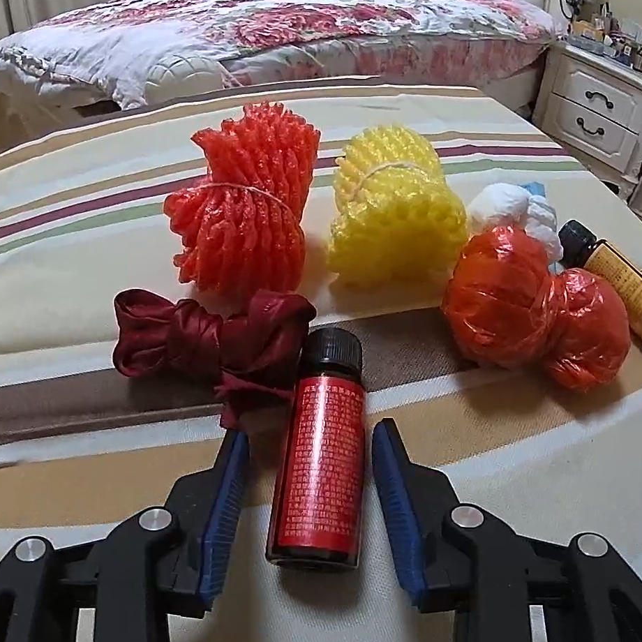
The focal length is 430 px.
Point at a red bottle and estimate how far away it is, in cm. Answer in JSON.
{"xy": [317, 500], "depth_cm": 10.1}
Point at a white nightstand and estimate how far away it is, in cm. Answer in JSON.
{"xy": [603, 109], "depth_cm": 123.0}
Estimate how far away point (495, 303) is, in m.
0.12
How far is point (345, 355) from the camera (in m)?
0.13
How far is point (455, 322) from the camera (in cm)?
13.0
